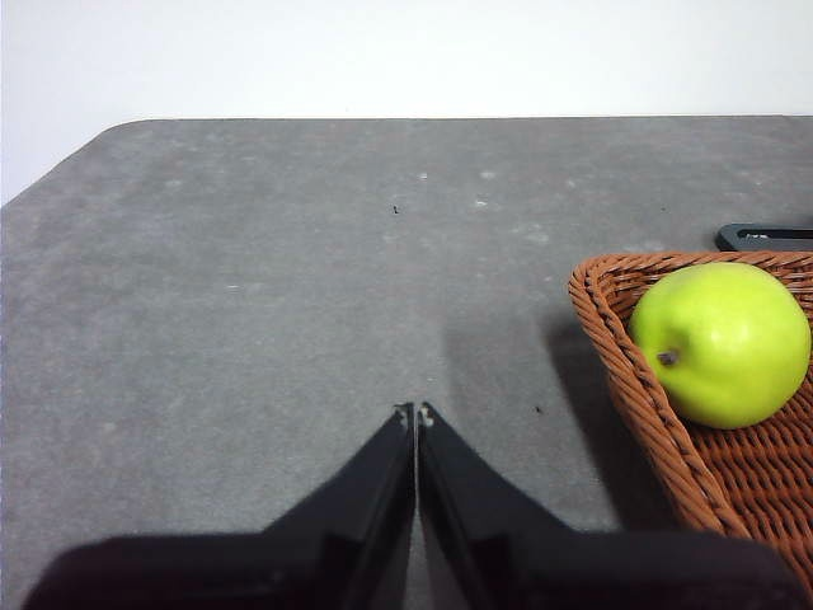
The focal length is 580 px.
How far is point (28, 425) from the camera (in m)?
0.288
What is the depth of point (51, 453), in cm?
27.3
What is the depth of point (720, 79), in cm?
73.9
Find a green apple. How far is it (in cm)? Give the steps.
Location: (720, 333)
Edges: (685, 268), (770, 414)
Apparent size = sqrt((770 - 685)^2 + (414 - 268)^2) = 169 px
Actual size: about 7.0 cm
Distance from the camera = focal length * actual size / apparent size = 580 * 7.0 / 169 = 24.0 cm
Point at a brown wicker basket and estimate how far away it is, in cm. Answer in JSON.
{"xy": [741, 483], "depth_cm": 24.4}
